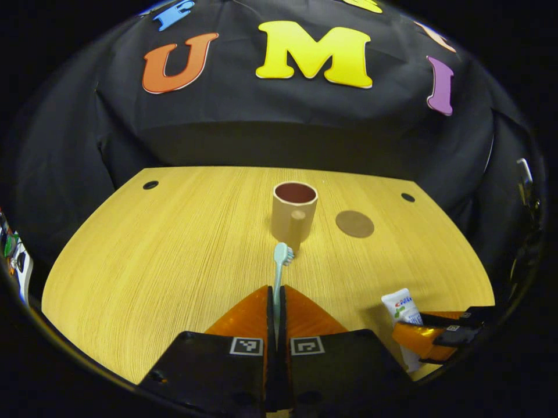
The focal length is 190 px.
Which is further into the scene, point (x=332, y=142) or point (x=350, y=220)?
Point (x=332, y=142).

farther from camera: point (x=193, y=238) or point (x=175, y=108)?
Point (x=175, y=108).

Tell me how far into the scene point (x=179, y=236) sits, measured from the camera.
318 millimetres.

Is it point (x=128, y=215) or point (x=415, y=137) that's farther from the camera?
Point (x=415, y=137).

